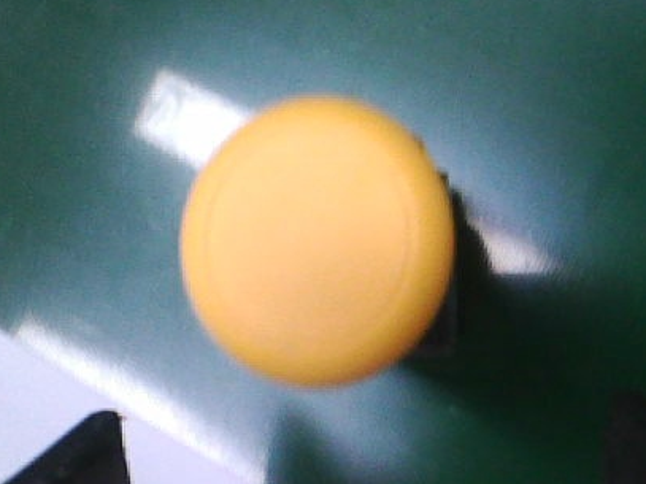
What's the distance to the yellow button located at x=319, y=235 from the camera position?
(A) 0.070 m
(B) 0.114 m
B
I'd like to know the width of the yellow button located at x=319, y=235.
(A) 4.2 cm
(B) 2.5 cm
A
